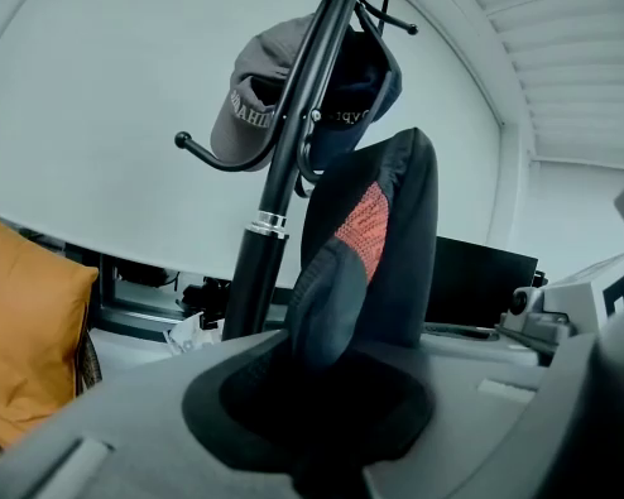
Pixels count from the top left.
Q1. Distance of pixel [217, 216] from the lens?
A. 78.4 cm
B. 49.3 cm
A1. B.

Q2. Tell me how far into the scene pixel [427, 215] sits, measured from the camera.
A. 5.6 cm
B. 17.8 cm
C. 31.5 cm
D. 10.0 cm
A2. D.

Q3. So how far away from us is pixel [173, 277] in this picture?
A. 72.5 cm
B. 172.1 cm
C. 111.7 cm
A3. C.

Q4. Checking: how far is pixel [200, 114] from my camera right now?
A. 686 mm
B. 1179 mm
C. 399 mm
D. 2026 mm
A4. C.

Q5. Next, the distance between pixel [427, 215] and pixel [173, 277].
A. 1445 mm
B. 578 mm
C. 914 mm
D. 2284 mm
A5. A.

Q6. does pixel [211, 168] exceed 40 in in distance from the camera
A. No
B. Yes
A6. A.

